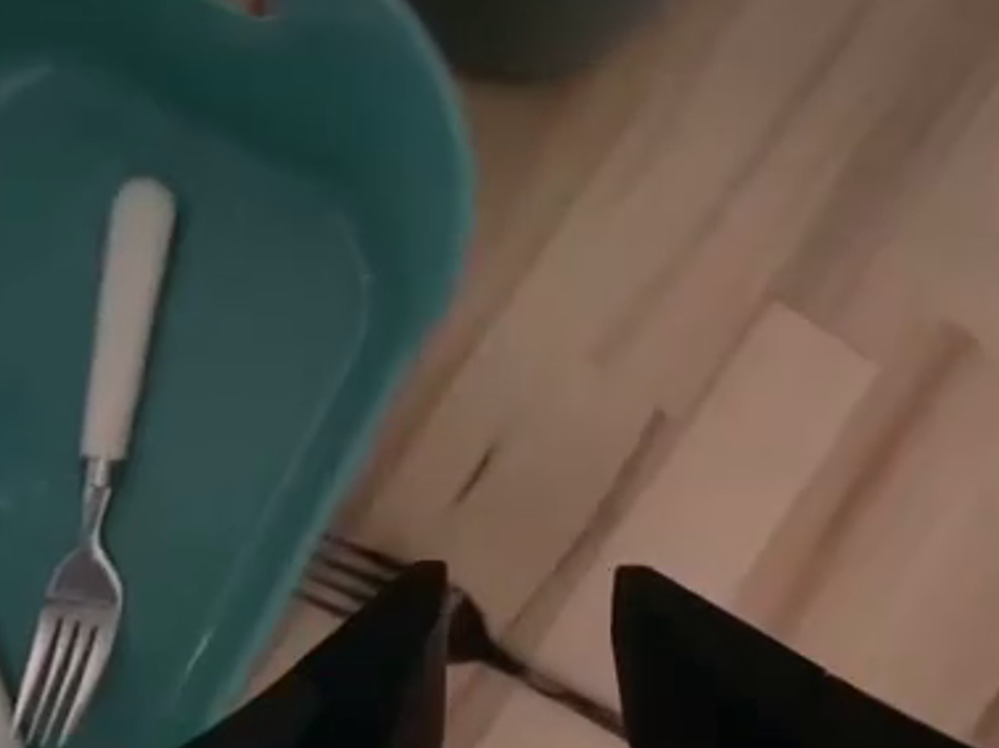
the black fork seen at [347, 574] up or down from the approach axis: down
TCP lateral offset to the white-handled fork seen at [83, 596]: 12.9cm to the left
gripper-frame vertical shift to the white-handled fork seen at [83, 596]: 7.2cm down
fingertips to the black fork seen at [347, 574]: 16.5cm
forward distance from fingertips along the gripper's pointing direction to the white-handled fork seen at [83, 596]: 13.5cm
